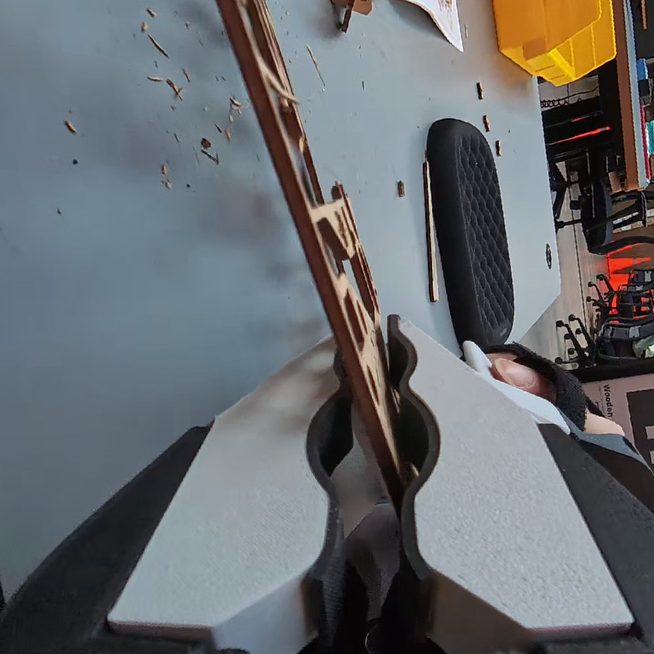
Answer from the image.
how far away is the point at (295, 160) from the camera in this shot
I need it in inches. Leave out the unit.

3.4

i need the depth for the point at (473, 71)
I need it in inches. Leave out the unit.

19.8

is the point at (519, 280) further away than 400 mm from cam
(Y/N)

Y.

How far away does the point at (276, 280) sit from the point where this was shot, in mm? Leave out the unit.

231

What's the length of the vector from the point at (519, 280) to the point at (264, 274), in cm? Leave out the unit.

42.4

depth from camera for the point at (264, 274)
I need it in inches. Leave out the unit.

8.8

